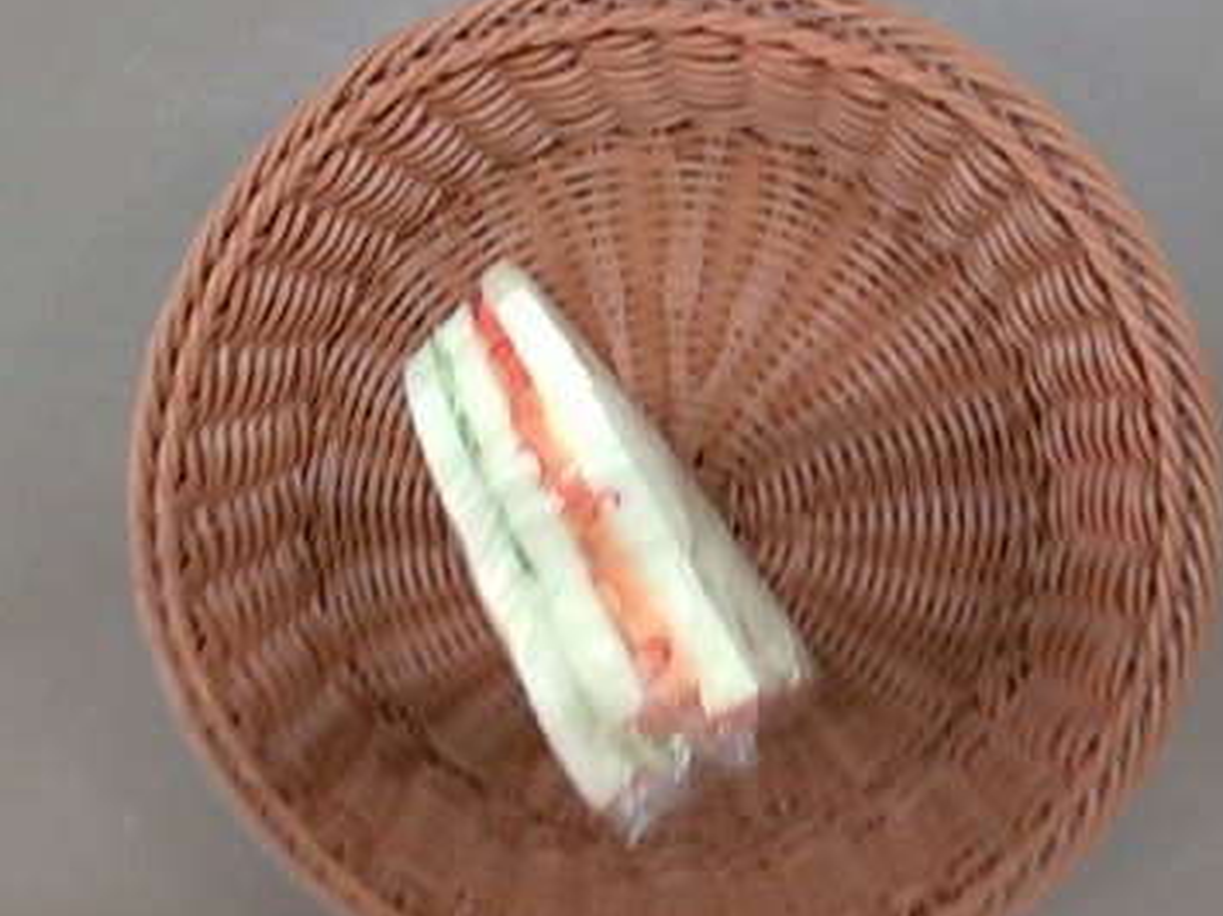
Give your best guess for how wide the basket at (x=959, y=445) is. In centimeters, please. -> I'd say 29 centimeters.
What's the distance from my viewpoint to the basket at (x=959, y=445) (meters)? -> It's 0.39 meters away.
